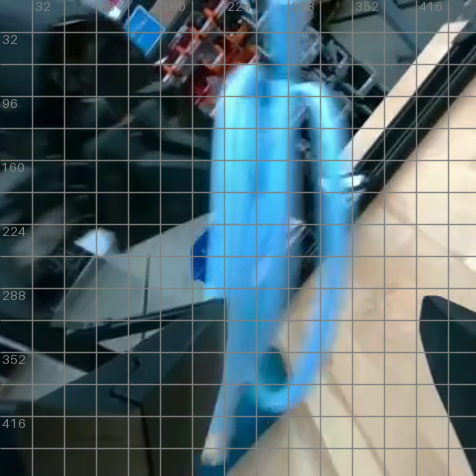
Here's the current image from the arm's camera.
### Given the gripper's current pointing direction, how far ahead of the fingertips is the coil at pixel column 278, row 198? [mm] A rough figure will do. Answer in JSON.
{"estimate_mm": 33}

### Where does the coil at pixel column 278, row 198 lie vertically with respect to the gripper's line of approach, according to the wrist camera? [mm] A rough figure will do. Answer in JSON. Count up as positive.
{"up_mm": 21}

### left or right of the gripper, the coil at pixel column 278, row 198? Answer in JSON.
{"estimate": "left"}

